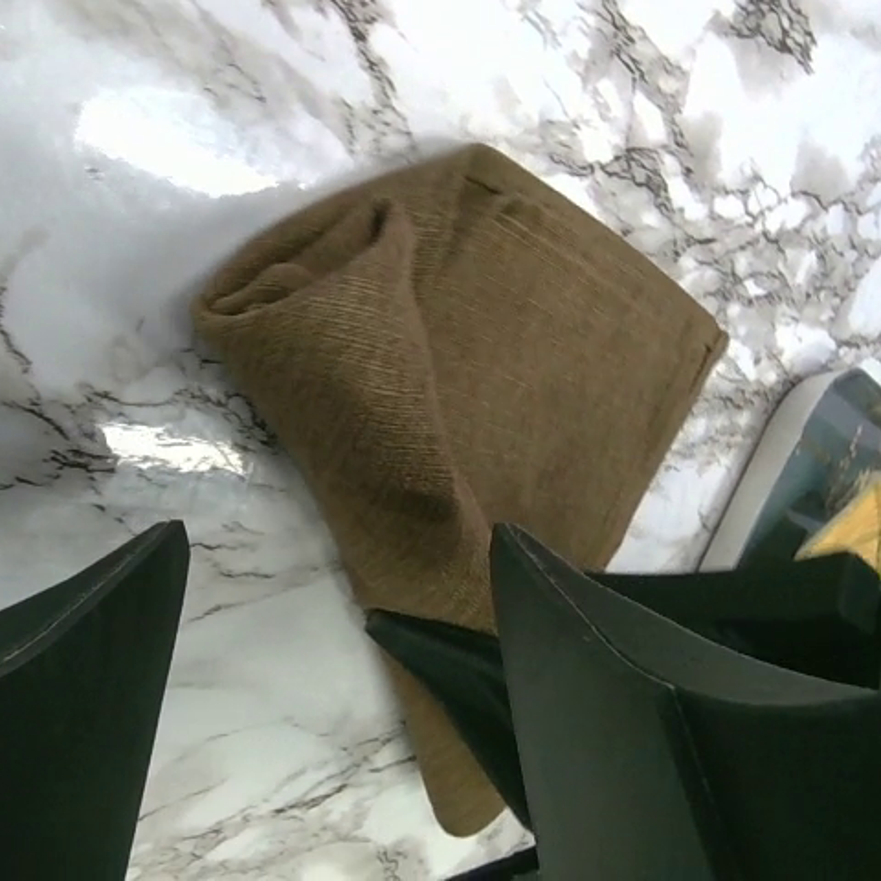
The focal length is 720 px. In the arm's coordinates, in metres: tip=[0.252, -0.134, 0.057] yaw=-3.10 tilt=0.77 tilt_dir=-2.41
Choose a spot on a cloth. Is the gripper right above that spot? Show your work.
Cloth: at (463, 356)
Where the gripper would land: (237, 466)
Gap right in the image ≈ 0.073 m
Gap up in the image ≈ 0.017 m
Image right, in the arm's axes = (cos(yaw), sin(yaw)) = (cos(-3.10), sin(-3.10)) = (-0.999, -0.042)
Image up, in the arm's axes = (-sin(yaw), cos(yaw)) = (0.042, -0.999)
Move = gap right × image right + gap up × image up = 0.073 × (-0.999, -0.042) + 0.017 × (0.042, -0.999) = (-0.072, -0.020) m
New position = tip + move = (0.252, -0.134) + (-0.072, -0.020) = (0.180, -0.154) m
Distance to move = √((-0.072)² + (-0.020)²) = 0.075 m
Lined up (within 0.02 m)? 0.075 ≥ 0.02, so no
